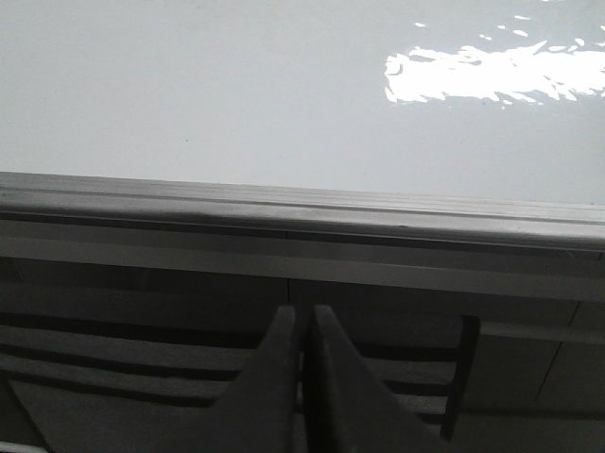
Question: distance from the ledge at (303, 211) to the point at (439, 180)?
(a) 22.9 centimetres
(b) 6.9 centimetres
(c) 12.6 centimetres
Answer: b

Question: Report the depth value at the point at (7, 172).
(a) 8.4 centimetres
(b) 26.0 centimetres
(c) 14.8 centimetres
Answer: b

Question: What is the Euclidean distance between the point at (518, 208) and the point at (456, 78)?
(a) 5.1 centimetres
(b) 7.3 centimetres
Answer: b

Question: Tell me if the point at (113, 73) is farther away than the point at (223, 388).
(a) No
(b) Yes
Answer: a

Question: Depth reading at the ledge at (303, 211)?
(a) 23.8 centimetres
(b) 53.3 centimetres
(c) 15.9 centimetres
(d) 35.6 centimetres
Answer: a

